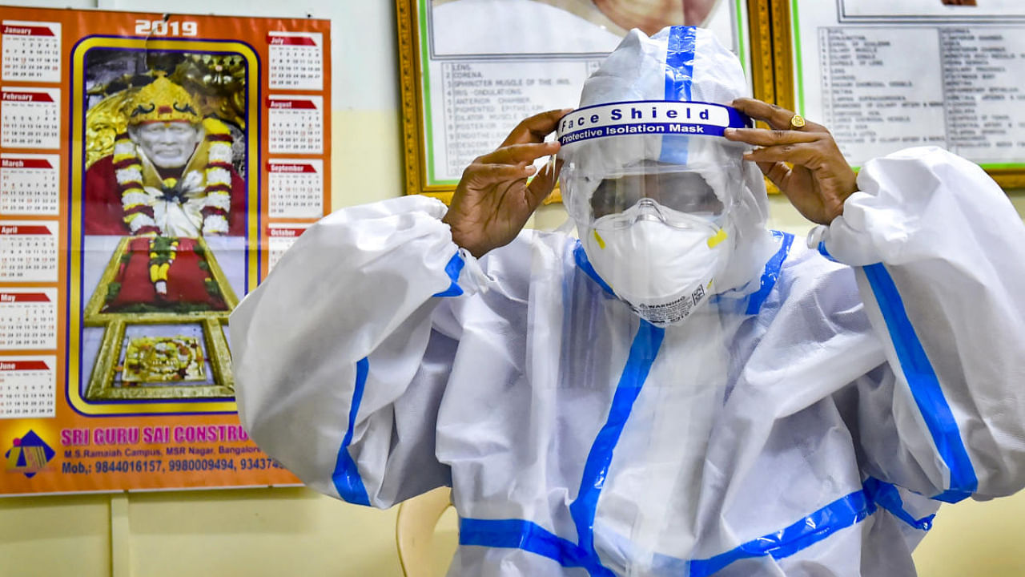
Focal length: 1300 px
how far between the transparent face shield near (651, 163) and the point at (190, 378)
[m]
0.89
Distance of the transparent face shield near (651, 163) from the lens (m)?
1.30
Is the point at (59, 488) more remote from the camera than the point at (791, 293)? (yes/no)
Yes.
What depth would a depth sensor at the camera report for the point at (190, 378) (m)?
1.89
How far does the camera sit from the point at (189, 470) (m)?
1.88
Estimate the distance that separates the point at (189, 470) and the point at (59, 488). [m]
0.18
